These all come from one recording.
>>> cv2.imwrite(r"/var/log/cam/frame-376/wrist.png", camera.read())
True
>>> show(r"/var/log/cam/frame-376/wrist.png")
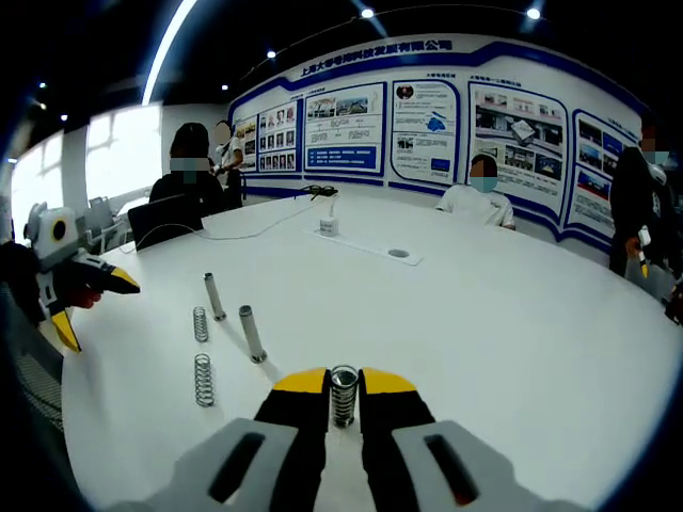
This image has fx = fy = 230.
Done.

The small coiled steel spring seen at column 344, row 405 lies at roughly 12cm from the camera.
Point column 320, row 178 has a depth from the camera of 275cm.
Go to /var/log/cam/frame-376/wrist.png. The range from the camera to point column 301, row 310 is 26cm.
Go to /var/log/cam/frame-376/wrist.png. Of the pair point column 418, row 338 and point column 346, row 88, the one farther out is point column 346, row 88.
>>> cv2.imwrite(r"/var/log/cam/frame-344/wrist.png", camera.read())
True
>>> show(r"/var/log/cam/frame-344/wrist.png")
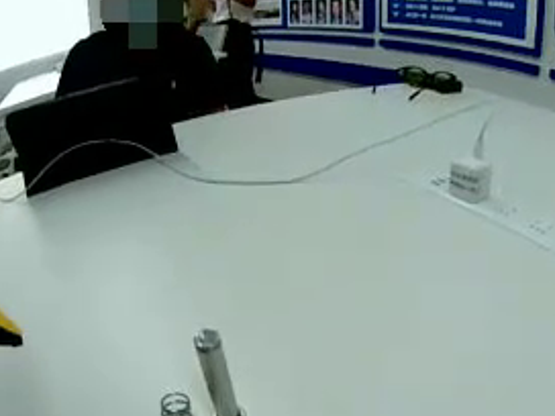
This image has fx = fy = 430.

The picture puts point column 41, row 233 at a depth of 42cm.
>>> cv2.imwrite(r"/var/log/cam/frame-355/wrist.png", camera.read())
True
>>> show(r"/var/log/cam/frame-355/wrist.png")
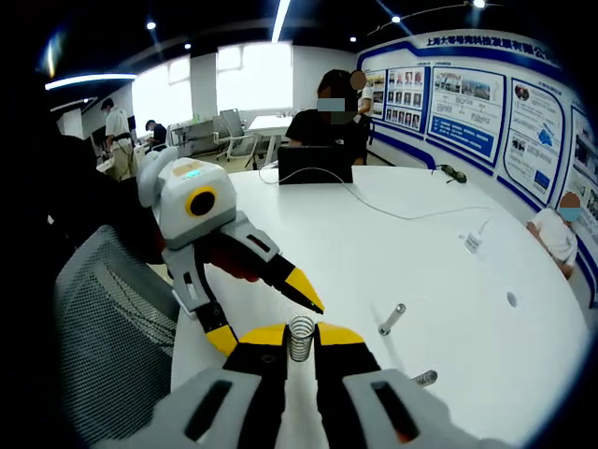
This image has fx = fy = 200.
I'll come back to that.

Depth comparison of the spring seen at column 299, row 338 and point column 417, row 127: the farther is point column 417, row 127.
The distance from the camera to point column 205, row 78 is 298cm.
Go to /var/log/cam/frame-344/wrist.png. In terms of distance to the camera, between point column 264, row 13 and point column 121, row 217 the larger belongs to point column 264, row 13.
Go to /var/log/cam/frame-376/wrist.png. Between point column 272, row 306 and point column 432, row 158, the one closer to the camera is point column 272, row 306.
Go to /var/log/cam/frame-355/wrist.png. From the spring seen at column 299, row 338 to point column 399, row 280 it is 24cm.
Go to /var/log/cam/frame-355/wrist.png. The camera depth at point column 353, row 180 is 61cm.
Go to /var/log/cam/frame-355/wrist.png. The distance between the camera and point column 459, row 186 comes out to 66cm.
